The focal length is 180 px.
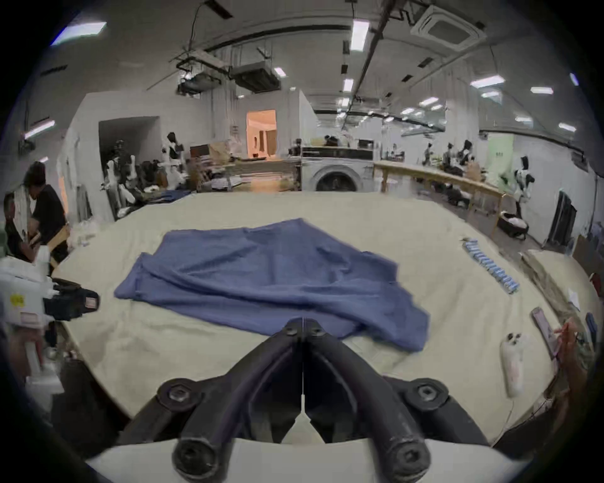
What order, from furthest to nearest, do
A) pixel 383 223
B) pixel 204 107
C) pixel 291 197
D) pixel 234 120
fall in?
pixel 234 120 > pixel 204 107 > pixel 291 197 > pixel 383 223

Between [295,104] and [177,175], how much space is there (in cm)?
446.3

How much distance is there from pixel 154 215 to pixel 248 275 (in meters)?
0.806

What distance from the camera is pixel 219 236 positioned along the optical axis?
0.476 m

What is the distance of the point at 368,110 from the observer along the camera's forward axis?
5975 millimetres

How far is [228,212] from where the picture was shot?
0.713 meters

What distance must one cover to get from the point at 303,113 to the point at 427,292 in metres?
7.079

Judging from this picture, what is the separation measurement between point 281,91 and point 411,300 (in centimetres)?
690.1

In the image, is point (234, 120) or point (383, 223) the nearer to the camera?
point (383, 223)

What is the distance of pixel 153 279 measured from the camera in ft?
1.032

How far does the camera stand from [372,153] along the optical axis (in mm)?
1231

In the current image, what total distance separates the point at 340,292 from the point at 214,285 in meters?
0.223

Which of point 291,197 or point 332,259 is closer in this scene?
point 332,259

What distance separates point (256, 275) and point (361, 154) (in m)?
1.296

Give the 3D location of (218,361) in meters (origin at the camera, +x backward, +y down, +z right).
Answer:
(-0.189, 0.162, -0.113)

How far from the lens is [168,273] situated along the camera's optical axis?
1.057ft

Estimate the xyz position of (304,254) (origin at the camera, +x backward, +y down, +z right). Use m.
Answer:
(-0.381, 0.027, 0.006)

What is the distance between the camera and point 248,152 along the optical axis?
5927mm

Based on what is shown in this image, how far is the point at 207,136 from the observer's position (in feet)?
15.872

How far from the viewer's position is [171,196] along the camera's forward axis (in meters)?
0.978

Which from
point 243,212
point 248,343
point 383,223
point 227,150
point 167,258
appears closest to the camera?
point 248,343

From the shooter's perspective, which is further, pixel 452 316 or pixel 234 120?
pixel 234 120

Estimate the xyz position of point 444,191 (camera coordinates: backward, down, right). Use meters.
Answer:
(-3.204, -1.168, 3.319)
